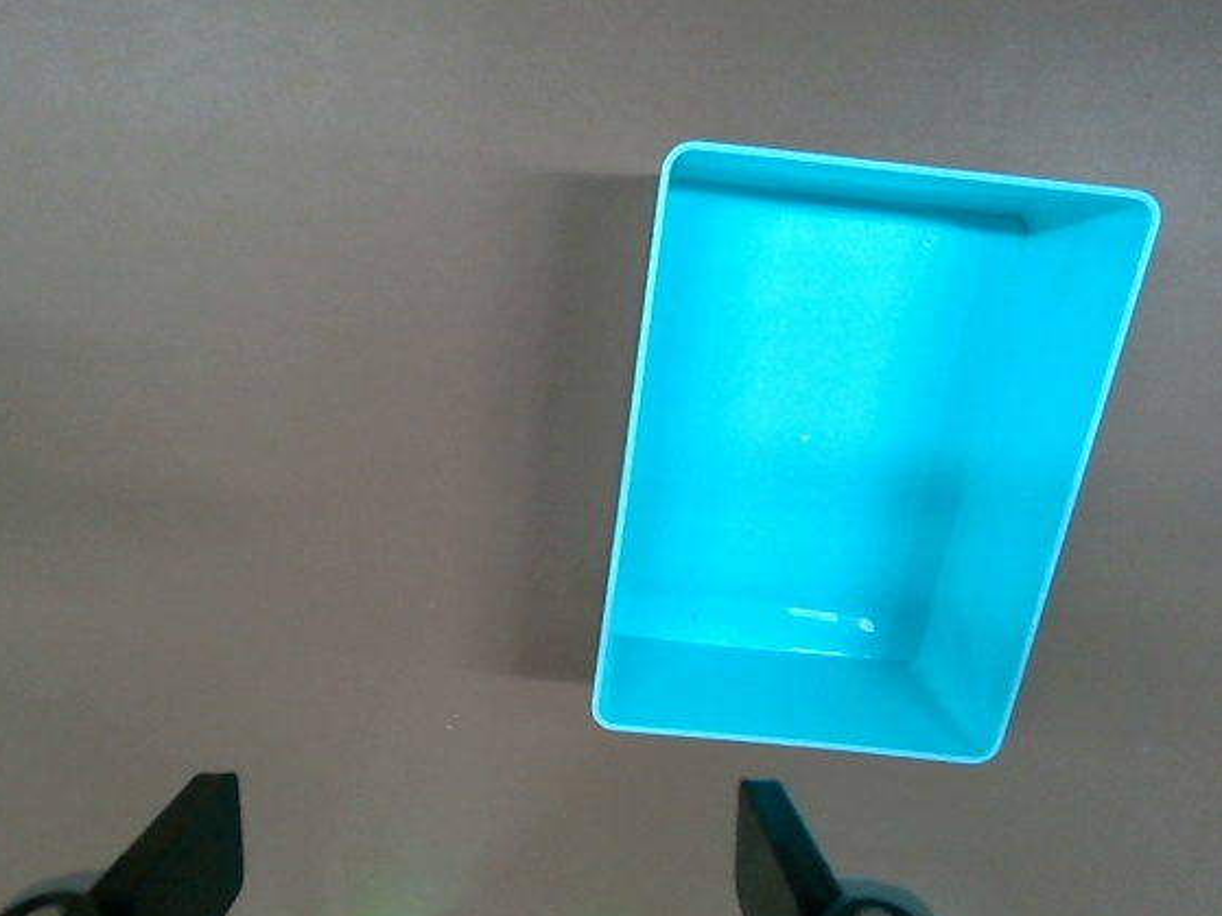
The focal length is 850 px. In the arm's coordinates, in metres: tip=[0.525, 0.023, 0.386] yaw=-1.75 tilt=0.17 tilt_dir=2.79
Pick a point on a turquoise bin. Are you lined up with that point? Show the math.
Turquoise bin: pixel (882, 344)
Spot straight below the gripper: (547, 412)
Offset right in the picture: about 0.207 m
Offset up in the picture: about 0.043 m
Picture right, in the arm's axes = (cos(yaw), sin(yaw)) = (cos(-1.75), sin(-1.75)) = (-0.178, -0.984)
Picture up, in the arm's axes = (-sin(yaw), cos(yaw)) = (0.984, -0.178)
Move = offset right * picture right + offset up * picture up = 0.207 * (-0.178, -0.984) + 0.043 * (0.984, -0.178) = (0.005, -0.211) m
New position = tip + move = (0.525, 0.023) + (0.005, -0.211) = (0.530, -0.188) m
Distance to move = sqrt(0.005^2 + (-0.211)^2) = 0.211 m
Lined up (within 0.02 m)? 0.211 >= 0.02, so no
